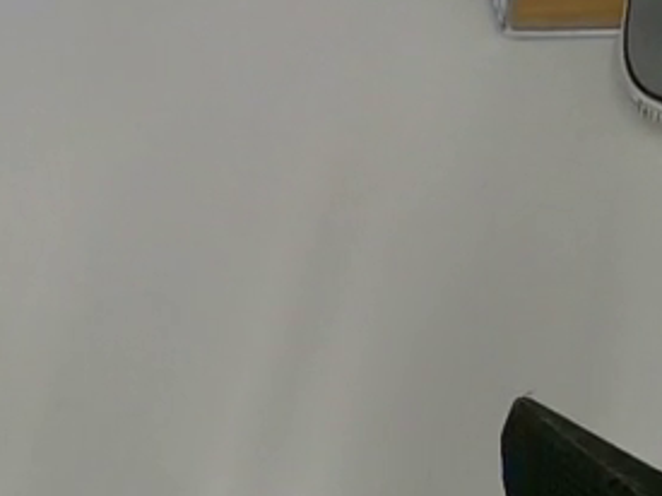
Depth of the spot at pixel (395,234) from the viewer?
0.512m
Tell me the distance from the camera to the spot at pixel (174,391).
0.527m
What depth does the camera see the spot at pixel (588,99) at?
0.500m
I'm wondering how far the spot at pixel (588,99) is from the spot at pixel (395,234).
0.119m
